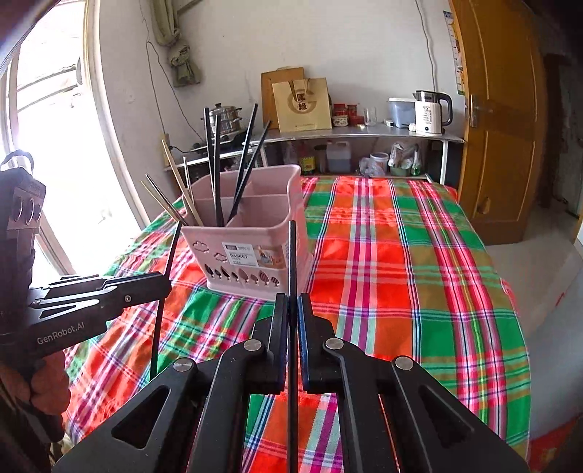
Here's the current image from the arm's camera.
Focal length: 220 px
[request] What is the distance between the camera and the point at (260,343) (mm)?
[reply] 77 mm
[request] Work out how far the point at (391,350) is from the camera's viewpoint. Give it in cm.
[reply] 19.3 cm
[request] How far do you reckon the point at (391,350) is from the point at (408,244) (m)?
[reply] 0.186 m
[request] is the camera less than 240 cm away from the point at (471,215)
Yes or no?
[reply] yes
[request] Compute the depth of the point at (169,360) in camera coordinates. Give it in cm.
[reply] 22.0 cm
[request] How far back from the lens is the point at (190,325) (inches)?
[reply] 10.3 in
